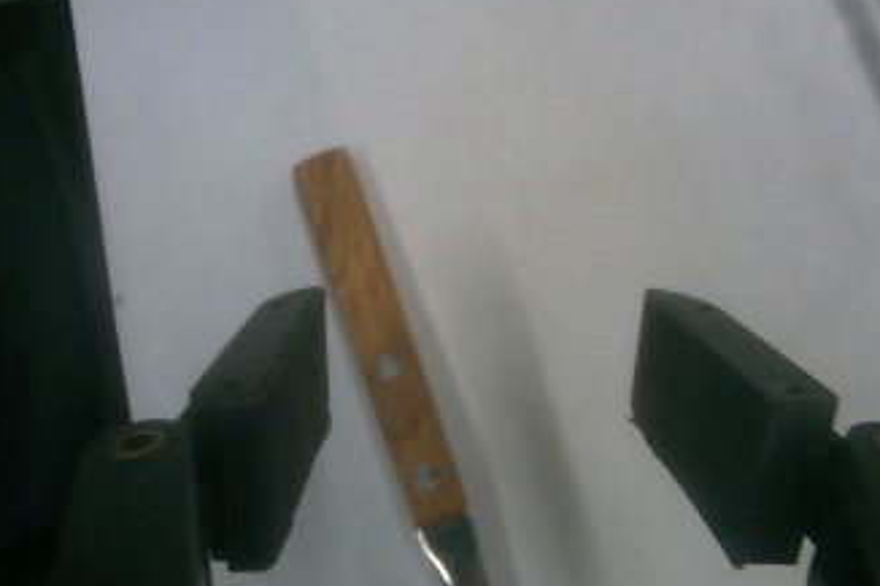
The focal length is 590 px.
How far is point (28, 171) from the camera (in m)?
0.21
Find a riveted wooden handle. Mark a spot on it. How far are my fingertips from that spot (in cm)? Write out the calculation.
Where the fingertips would meet: at (474, 334), depth ≈ 11.2 cm
Riveted wooden handle: at (336, 206), depth ≈ 15.4 cm
Forward = object depth - fingertip depth = 15.4 - 11.2 = 4.2 cm
Right of the fingertips ≈ -3.3 cm
Down from the fingertips ≈ -3.0 cm
Total distance = √(forward² + right² + down²) = √(4.2² + (-3.3)² + (-3.0)²) = 6.1 cm
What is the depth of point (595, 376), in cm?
15.2
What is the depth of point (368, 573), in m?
0.15
